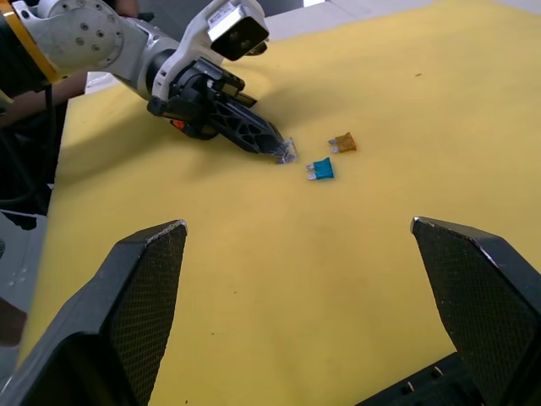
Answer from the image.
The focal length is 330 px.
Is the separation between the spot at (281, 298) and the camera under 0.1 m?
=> No.
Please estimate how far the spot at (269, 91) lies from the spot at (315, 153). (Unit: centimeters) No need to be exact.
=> 11 cm.
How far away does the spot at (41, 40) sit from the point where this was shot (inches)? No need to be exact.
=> 10 in.
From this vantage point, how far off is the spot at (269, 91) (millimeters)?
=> 349 mm.
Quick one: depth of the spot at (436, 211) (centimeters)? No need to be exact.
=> 21 cm.
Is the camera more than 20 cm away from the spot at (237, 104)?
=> Yes.
